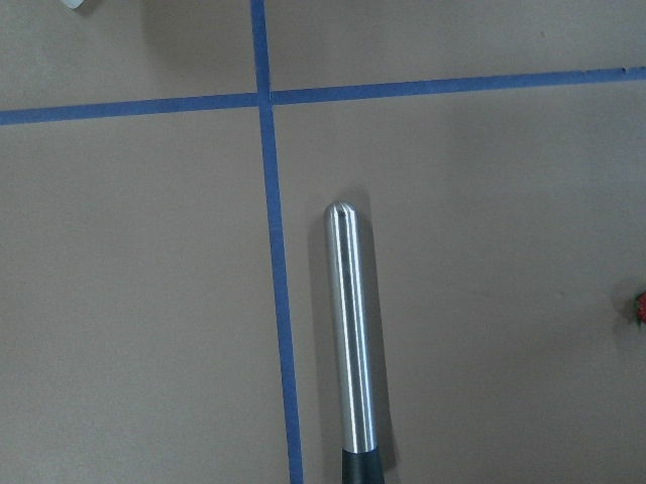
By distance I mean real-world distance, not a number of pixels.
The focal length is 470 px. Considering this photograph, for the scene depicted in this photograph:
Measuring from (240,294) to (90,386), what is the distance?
12.6cm

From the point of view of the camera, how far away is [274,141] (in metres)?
0.34

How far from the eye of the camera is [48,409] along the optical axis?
0.34 m

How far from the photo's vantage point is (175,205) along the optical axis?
33.4 centimetres

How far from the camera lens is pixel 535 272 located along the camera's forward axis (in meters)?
0.34

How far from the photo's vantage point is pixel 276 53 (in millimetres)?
333

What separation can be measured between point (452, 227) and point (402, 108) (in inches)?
3.68

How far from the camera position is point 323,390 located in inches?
13.47

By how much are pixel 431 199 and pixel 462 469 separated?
0.20 m

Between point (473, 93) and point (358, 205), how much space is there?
0.12 m

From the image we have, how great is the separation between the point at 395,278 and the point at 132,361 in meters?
0.20

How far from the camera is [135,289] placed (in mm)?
334

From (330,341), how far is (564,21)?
0.946 feet

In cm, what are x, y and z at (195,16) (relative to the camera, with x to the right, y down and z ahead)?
(-9.0, -16.1, 33.0)

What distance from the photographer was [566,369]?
348 millimetres

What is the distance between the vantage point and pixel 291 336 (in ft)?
1.11

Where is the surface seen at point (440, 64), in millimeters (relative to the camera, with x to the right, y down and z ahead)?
(84, -130, 338)

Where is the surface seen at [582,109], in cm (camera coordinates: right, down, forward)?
(19.0, -9.9, 34.3)
